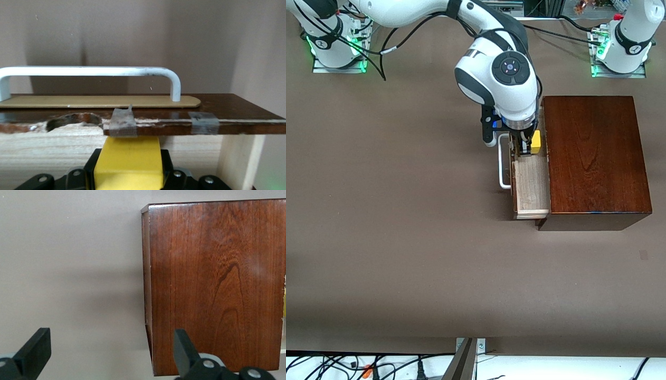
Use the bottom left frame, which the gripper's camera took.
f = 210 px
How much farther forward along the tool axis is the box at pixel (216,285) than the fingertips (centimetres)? Around 22.8 cm forward.
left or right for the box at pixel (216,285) It's right for the box at pixel (216,285).
